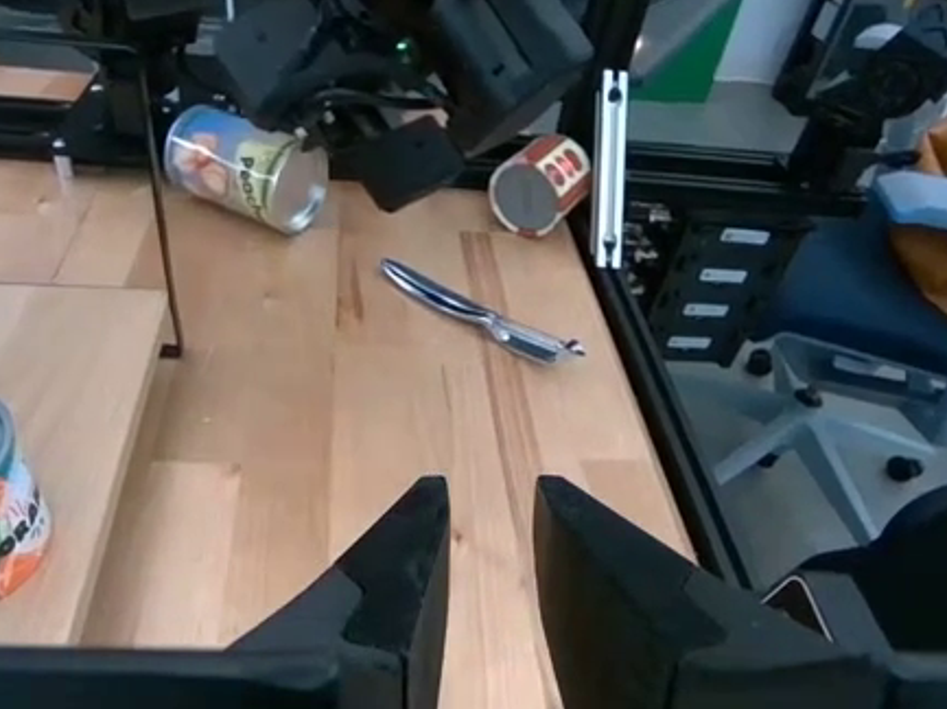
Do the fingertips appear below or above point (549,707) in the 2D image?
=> above
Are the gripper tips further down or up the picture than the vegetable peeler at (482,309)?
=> down
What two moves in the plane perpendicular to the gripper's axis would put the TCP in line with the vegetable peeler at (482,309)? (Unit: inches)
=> 1.1 right / 2.6 down
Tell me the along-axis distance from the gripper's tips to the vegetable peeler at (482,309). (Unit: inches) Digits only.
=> 14.8
